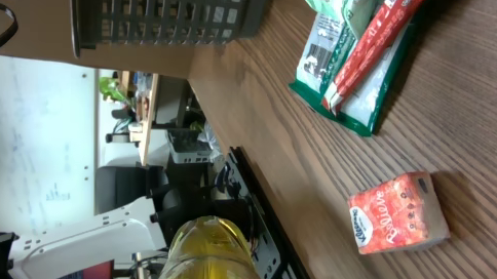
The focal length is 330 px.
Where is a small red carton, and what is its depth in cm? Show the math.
Position in the image: (395, 214)
Edges: (353, 229), (439, 202)
Size in the image = √((439 − 353)² + (229 − 202)²) = 90 px
True size ≈ 7.2 cm
Distance = focal length × true size / size in the image = 330 × 7.2 / 90 = 26.4 cm
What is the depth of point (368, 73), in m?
0.299
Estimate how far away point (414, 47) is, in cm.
27.3
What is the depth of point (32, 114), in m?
2.613
